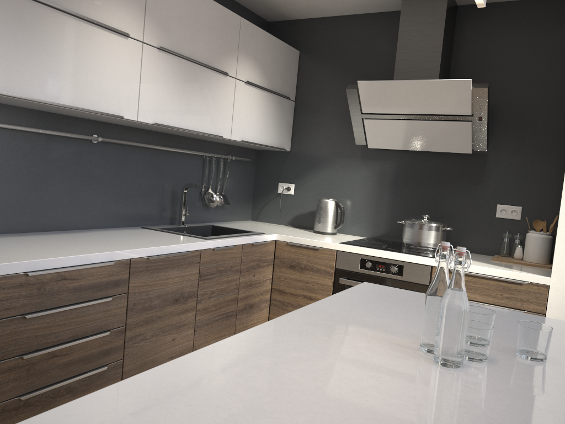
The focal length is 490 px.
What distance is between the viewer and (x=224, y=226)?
3.53m

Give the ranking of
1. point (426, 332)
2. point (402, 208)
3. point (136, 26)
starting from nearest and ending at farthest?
point (426, 332), point (136, 26), point (402, 208)

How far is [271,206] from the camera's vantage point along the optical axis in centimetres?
405

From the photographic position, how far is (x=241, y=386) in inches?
35.1

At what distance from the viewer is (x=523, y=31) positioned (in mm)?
3111

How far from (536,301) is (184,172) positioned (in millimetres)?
2273

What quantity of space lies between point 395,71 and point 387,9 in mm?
602

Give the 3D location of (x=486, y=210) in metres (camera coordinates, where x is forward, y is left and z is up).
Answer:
(3.24, -1.35, 0.01)

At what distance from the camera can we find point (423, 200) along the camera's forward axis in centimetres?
344

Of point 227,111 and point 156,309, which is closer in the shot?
point 156,309

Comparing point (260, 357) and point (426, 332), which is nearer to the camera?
point (260, 357)

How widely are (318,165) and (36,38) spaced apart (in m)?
2.27

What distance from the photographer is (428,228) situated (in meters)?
3.13

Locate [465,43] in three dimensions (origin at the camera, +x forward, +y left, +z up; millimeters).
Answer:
(3283, -1231, 1131)

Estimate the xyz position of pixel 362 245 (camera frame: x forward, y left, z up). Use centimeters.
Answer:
(310, -51, -21)

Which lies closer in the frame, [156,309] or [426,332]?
[426,332]

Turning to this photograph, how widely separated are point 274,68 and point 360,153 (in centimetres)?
89

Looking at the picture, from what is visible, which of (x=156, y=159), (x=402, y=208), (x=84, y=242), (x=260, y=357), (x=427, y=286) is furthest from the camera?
(x=402, y=208)

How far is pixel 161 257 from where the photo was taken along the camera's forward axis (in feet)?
7.72

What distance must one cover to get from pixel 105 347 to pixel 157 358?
364mm

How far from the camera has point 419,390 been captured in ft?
3.10

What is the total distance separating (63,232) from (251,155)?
183 cm

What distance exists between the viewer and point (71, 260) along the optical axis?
1.93m
